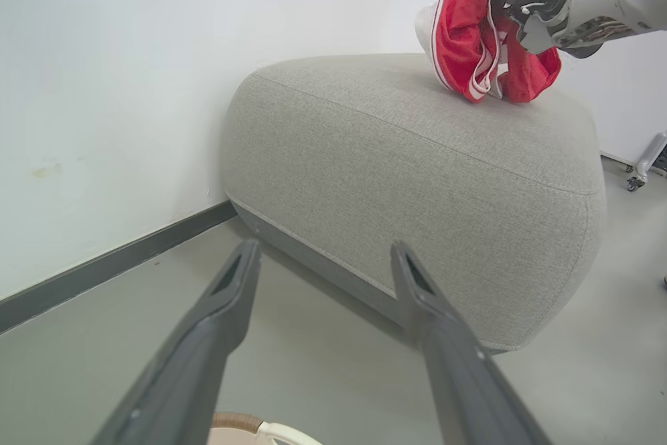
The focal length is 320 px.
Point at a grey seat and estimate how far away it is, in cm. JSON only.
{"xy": [414, 171], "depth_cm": 38.8}
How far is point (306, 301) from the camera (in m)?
0.573
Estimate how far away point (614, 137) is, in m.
1.452
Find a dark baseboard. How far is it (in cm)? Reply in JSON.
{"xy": [60, 292], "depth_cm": 46.7}
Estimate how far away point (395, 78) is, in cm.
47.7
